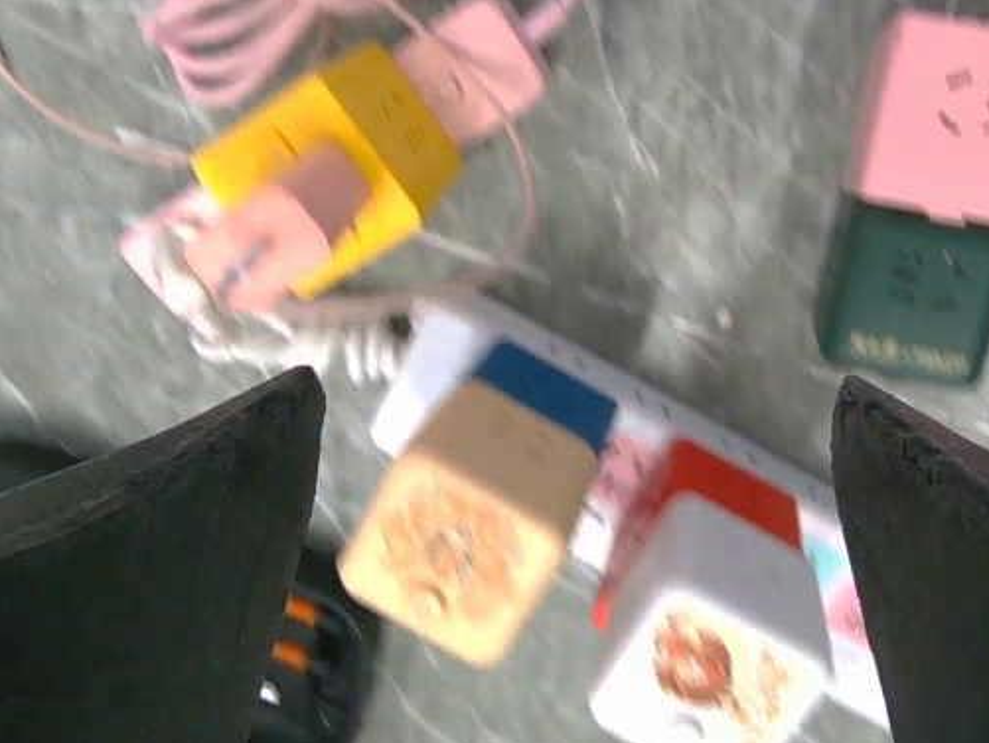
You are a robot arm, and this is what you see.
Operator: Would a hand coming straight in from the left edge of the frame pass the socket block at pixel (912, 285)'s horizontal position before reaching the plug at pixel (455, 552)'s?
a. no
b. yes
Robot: a.
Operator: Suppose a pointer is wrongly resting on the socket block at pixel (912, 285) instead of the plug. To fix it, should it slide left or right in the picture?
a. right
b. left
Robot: b.
